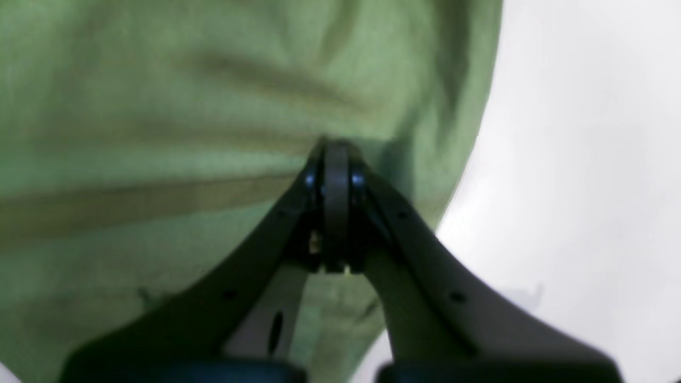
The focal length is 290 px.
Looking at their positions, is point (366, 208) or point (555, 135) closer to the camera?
point (366, 208)

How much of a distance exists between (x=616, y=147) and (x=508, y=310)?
0.386 feet

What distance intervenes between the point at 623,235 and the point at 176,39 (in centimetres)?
21.1

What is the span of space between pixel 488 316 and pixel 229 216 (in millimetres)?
105

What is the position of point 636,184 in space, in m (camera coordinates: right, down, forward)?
(0.132, -0.003, 0.129)

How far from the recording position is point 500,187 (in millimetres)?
126

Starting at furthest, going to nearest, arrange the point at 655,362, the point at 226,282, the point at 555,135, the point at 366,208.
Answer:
1. the point at 655,362
2. the point at 555,135
3. the point at 366,208
4. the point at 226,282

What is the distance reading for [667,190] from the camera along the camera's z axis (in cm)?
13.1

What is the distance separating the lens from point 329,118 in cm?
11.3

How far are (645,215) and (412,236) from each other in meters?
0.139

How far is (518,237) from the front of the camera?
13.5cm

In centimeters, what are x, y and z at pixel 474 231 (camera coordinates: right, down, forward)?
(6.1, 1.8, 13.3)

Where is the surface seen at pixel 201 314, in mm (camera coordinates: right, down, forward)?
(-25, 22, 52)

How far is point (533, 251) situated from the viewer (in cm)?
13.8

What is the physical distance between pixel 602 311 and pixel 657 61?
0.122m

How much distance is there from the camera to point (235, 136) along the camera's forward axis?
4.54 inches

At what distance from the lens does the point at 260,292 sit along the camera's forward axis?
58 mm

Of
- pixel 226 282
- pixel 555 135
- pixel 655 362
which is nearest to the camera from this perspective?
pixel 226 282

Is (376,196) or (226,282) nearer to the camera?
(226,282)

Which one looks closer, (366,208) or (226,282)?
(226,282)

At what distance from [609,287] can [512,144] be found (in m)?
0.098

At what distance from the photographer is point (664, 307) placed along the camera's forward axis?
6.02 inches

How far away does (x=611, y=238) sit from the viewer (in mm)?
137
